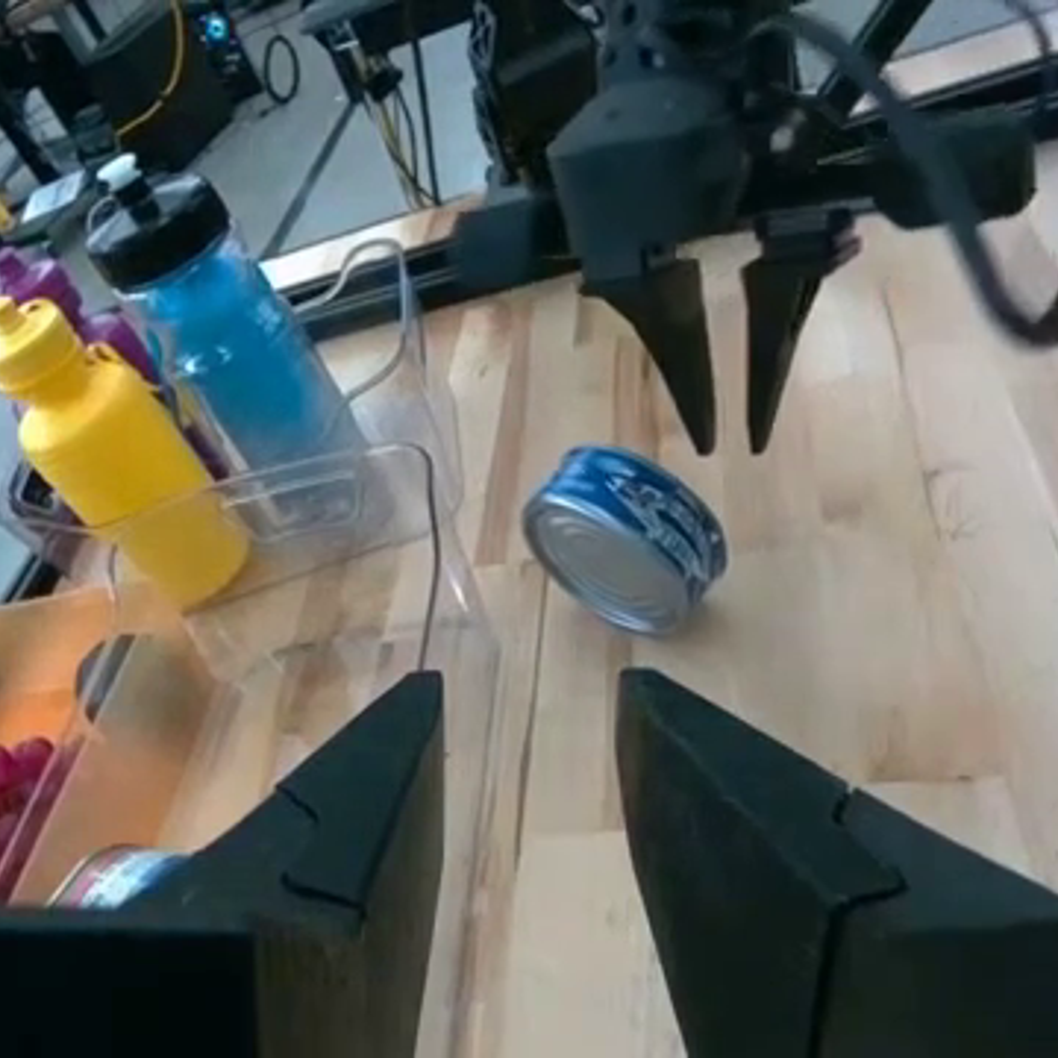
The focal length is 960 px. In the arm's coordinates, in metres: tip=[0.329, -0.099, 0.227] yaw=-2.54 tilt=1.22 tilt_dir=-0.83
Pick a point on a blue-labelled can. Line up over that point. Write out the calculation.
Blue-labelled can: at (627, 542)
Spot straight below the gripper: below the picture
Error right in the picture ≈ -0.004 m
Error up in the picture ≈ 0.209 m
Picture right, in the arm's axes = (cos(yaw), sin(yaw)) = (cos(-2.54), sin(-2.54)) = (-0.824, -0.566)
Picture up, in the arm's axes = (-sin(yaw), cos(yaw)) = (0.566, -0.824)
Move = error right · picture right + error up · picture up = -0.004 · (-0.824, -0.566) + 0.209 · (0.566, -0.824) = (0.122, -0.170) m
Target = tip + move = (0.329, -0.099) + (0.122, -0.170) = (0.451, -0.269) m
Distance to move = √(0.122² + (-0.170)²) = 0.209 m
Lined up to begin with (within 0.02 m)? 0.209 ≥ 0.02, so no
